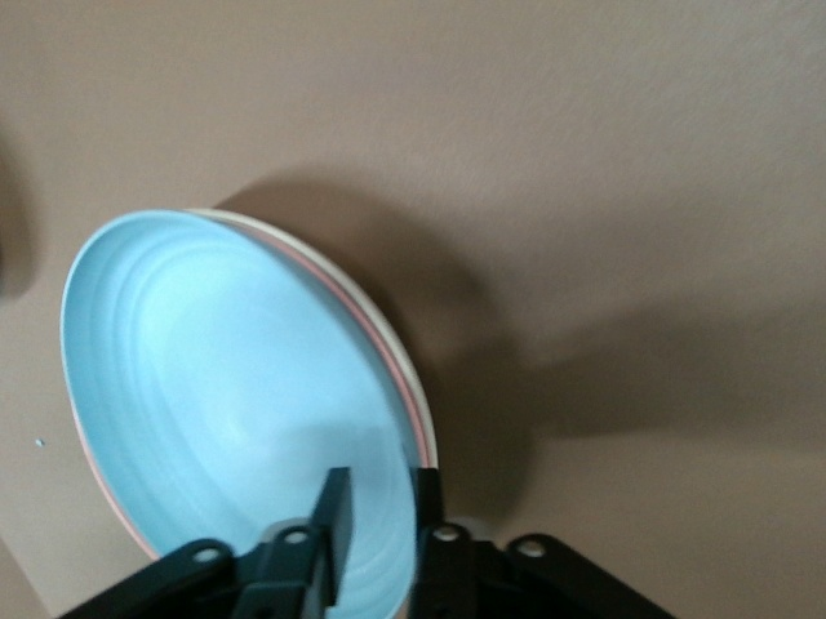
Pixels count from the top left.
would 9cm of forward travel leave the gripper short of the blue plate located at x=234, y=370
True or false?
False
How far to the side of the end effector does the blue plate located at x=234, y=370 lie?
Left by 6.9cm
